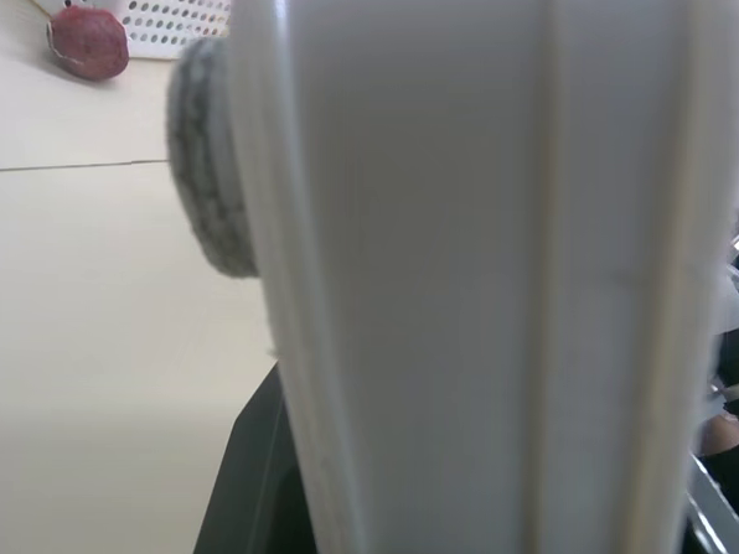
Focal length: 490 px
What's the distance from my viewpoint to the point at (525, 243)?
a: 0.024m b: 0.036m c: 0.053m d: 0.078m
c

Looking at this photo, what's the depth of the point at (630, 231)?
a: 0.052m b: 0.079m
a

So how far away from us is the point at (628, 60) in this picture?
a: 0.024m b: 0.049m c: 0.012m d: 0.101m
b

